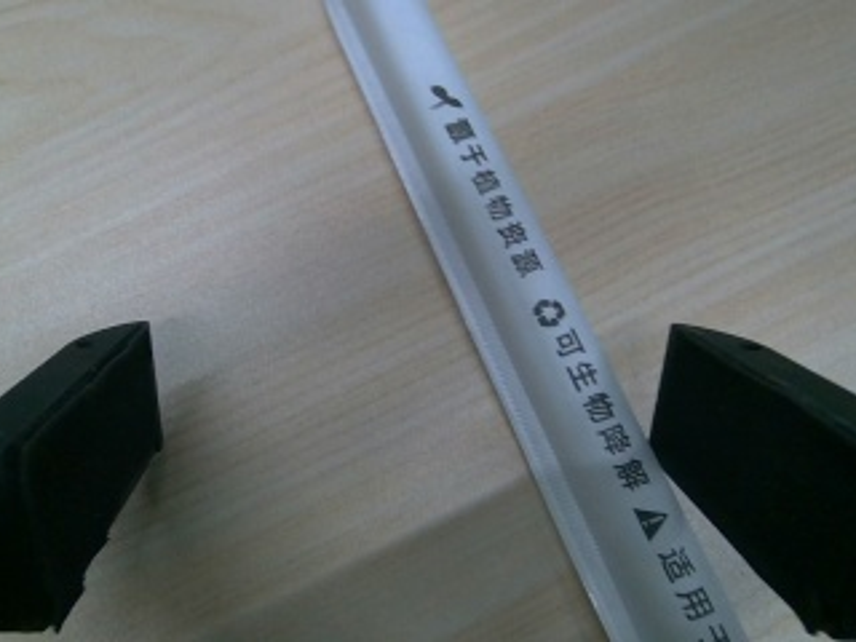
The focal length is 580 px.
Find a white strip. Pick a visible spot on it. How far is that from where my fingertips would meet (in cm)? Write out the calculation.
Where the fingertips would meet: pixel (402, 359), depth ≈ 11.4 cm
White strip: pixel (635, 549), depth ≈ 10.0 cm
Ahead = object depth − fingertip depth = 10.0 − 11.4 = -1.4 cm
Right of the fingertips ≈ 3.9 cm
Down from the fingertips ≈ 3.2 cm
Total distance = √(ahead² + right² + down²) = √((-1.4)² + 3.9² + 3.2²) = 5.2 cm
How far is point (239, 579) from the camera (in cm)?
9.8
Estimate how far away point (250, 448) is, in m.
0.104
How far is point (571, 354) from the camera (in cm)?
10.8
